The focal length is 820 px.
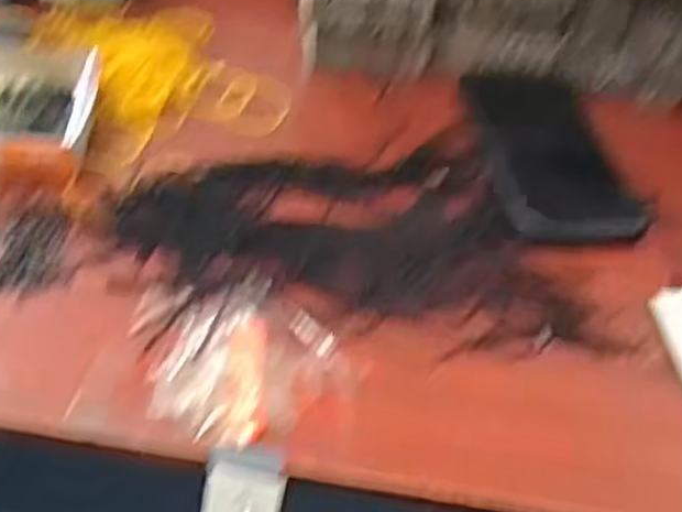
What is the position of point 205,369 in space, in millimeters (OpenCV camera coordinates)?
(-69, 57, 415)

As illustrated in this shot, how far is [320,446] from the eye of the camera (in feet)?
1.308

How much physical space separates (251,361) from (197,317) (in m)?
0.041

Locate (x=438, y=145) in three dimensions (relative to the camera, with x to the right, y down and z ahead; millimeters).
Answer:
(65, -76, 569)

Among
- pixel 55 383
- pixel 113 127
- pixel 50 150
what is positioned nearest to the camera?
pixel 55 383

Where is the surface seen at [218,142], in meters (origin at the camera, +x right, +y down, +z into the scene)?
(-0.083, -0.077, 0.548)

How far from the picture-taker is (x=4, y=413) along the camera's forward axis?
37.8 centimetres

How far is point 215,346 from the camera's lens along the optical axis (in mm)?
426

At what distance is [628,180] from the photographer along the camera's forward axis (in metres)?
0.561

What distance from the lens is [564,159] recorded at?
560mm

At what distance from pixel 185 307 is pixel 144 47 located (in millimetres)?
242

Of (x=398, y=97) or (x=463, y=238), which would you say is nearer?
(x=463, y=238)

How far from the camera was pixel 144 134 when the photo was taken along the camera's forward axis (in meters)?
0.537

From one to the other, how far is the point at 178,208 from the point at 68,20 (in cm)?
23.4

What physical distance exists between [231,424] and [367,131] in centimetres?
25.8

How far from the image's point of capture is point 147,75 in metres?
0.569

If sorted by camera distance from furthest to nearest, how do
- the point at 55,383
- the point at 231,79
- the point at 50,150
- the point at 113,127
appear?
1. the point at 231,79
2. the point at 113,127
3. the point at 50,150
4. the point at 55,383

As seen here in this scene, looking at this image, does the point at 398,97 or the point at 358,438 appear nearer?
the point at 358,438

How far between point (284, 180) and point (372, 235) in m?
0.070

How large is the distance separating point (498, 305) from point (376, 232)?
0.271 ft

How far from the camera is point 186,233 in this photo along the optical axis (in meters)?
0.476

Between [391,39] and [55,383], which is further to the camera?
[391,39]

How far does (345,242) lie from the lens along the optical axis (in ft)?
1.621
